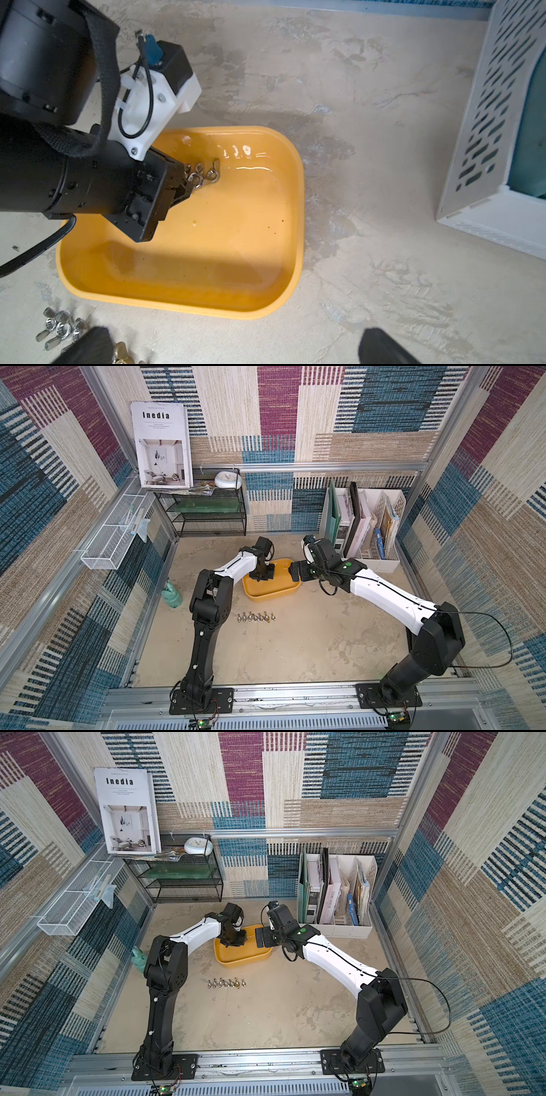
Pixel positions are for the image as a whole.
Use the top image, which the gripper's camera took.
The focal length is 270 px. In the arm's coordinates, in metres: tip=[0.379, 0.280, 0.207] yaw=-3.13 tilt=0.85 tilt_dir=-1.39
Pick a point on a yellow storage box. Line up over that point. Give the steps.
Yellow storage box: pixel (188, 283)
Going straight down, the gripper lands at: (272, 319)
Error right in the picture ~ -0.093 m
Error up in the picture ~ 0.034 m
Picture right, in the arm's axes = (cos(yaw), sin(yaw)) = (cos(-3.13), sin(-3.13)) = (-1.000, -0.012)
Picture up, in the arm's axes = (-sin(yaw), cos(yaw)) = (0.012, -1.000)
Move = error right * picture right + error up * picture up = -0.093 * (-1.000, -0.012) + 0.034 * (0.012, -1.000) = (0.093, -0.033) m
New position = tip + move = (0.379, 0.280) + (0.093, -0.033) = (0.472, 0.247) m
Distance to move = sqrt(0.093**2 + (-0.033)**2) = 0.099 m
Lined up before the move (within 0.02 m)? 0.099 >= 0.02, so no
